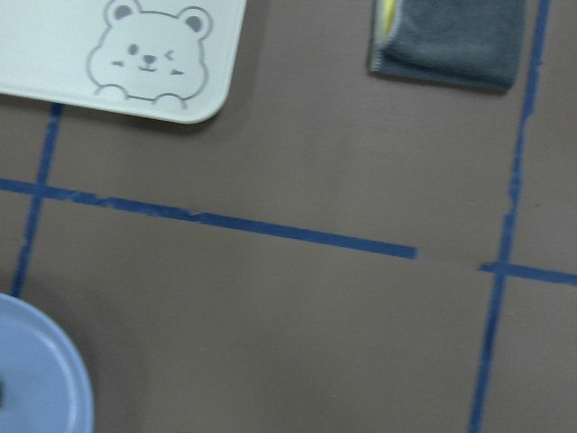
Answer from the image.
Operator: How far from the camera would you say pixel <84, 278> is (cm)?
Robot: 34.7 centimeters.
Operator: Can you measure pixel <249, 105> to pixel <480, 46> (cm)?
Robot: 20.0 centimeters.
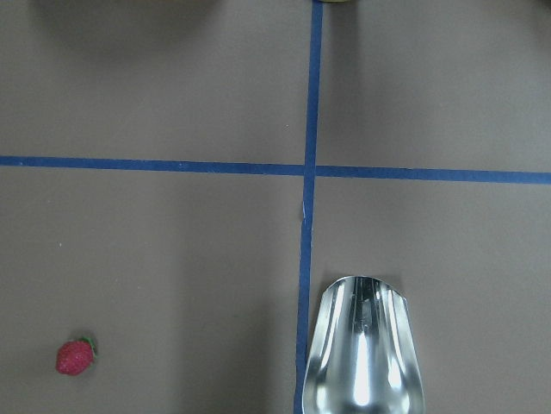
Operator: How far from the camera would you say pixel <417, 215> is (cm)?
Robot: 35.6 centimeters.
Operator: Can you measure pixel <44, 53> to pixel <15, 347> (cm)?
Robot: 29.2 centimeters.
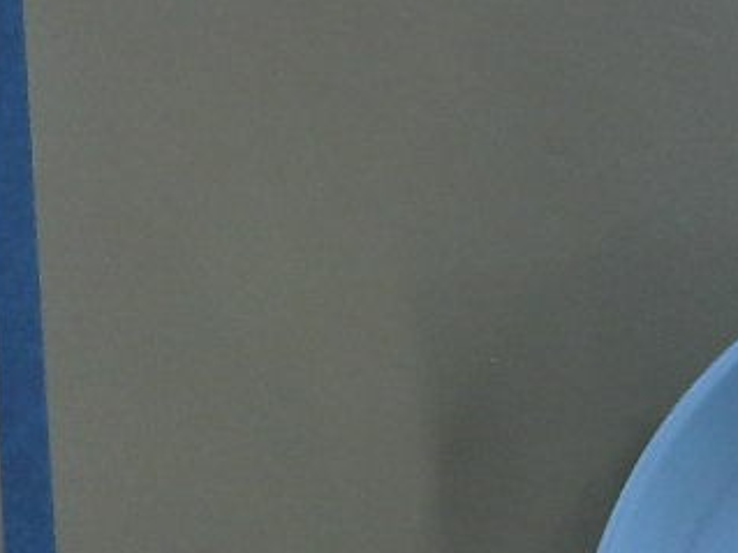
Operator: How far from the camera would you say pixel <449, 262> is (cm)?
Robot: 23.6 centimeters.
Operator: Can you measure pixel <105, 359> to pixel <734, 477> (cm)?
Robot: 13.3 centimeters.
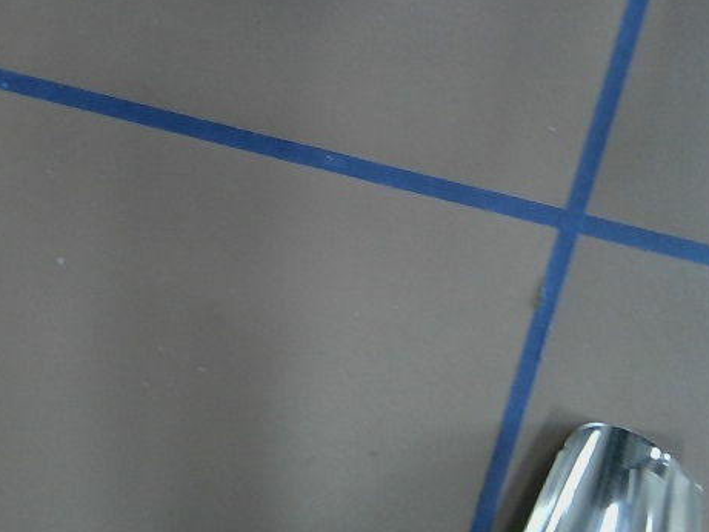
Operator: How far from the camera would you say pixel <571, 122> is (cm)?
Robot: 34.9 centimeters.
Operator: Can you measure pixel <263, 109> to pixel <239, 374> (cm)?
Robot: 13.3 centimeters.
